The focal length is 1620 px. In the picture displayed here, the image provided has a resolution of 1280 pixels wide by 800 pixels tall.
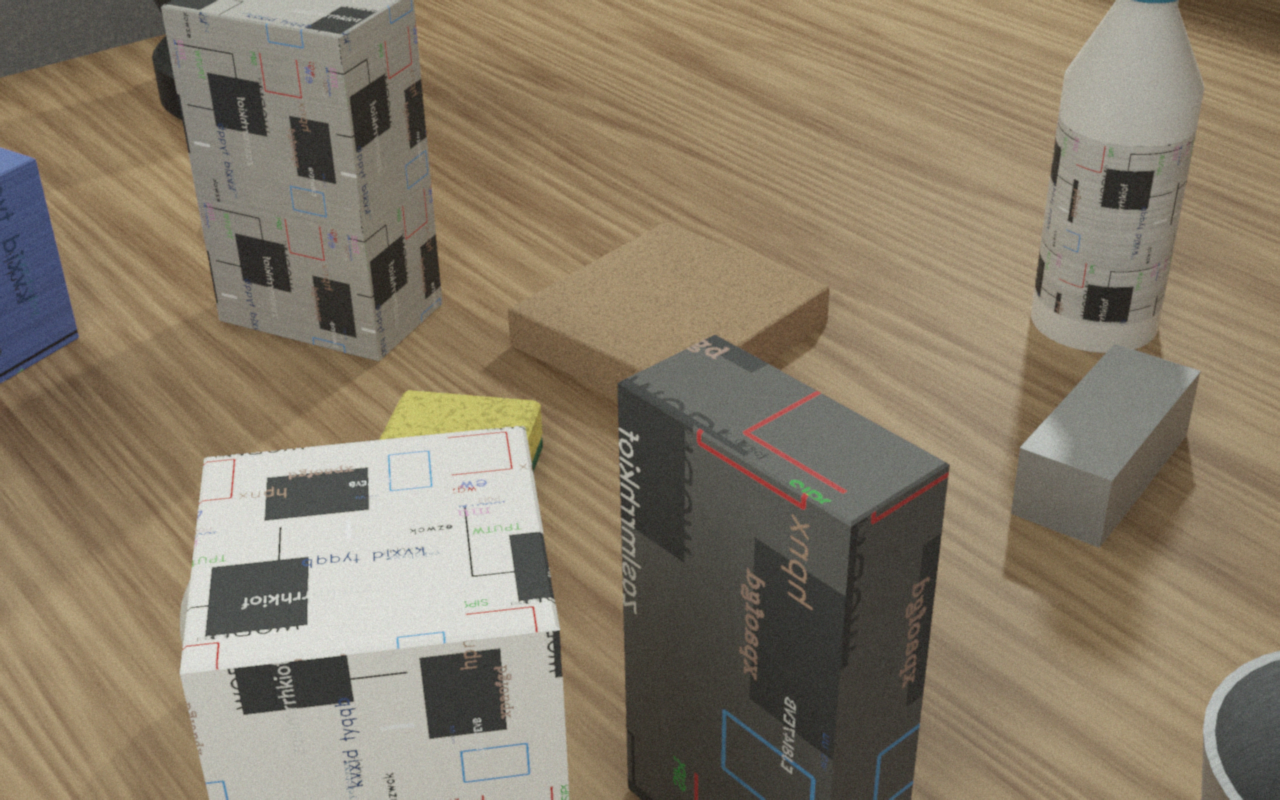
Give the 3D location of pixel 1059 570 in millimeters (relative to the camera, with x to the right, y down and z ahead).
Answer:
(166, 67, 639)

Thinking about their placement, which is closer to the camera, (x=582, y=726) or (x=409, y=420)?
(x=582, y=726)

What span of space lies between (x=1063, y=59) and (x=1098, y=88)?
38.1 centimetres

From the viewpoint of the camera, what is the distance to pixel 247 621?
0.313 metres

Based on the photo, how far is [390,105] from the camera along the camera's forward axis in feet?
2.394

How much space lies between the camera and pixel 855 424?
43.5 cm

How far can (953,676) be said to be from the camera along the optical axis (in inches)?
23.24

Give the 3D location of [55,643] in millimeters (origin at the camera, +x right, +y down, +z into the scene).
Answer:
(-221, 92, 612)

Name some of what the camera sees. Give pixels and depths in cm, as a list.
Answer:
- box (664, 307): 76.8 cm

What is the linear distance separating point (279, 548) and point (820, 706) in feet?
0.567

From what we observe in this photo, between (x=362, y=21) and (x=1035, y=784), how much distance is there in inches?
16.31

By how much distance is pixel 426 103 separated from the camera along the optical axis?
102.5 cm

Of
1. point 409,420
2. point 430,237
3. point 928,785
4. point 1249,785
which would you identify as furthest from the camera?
point 430,237

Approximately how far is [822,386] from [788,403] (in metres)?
0.309

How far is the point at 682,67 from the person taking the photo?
1067 mm

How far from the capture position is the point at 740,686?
0.468m

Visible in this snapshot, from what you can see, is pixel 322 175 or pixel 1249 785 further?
pixel 322 175

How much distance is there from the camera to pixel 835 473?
0.417m
